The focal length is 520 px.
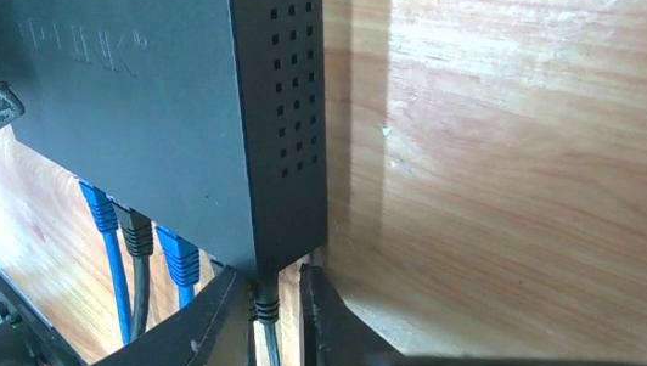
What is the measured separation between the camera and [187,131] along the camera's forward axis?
12.3 centimetres

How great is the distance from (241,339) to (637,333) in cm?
7.8

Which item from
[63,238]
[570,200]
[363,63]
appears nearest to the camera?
[570,200]

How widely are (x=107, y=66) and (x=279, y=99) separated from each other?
56 mm

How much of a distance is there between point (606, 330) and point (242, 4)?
0.298 ft

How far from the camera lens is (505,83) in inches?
3.72

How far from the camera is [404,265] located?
0.412 feet

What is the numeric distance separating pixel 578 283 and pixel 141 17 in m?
0.107

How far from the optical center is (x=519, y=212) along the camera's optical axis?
0.101 m

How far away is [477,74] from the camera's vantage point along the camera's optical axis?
0.319ft

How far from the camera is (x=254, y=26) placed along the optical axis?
0.103 m

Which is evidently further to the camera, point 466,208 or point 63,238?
point 63,238

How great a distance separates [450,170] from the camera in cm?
10.8

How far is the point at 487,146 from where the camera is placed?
0.101m

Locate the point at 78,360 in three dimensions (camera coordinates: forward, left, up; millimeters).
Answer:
(407, 201, -146)

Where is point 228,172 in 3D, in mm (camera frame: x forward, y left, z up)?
(118, 22, 2)

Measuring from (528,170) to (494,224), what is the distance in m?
0.014

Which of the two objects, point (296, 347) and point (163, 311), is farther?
point (163, 311)

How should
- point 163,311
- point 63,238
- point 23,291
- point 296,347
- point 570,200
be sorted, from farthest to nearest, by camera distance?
point 23,291, point 63,238, point 163,311, point 296,347, point 570,200

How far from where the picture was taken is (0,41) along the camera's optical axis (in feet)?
0.610

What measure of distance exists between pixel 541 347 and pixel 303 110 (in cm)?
7.1

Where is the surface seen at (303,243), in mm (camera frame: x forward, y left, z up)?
(132, 5, -16)
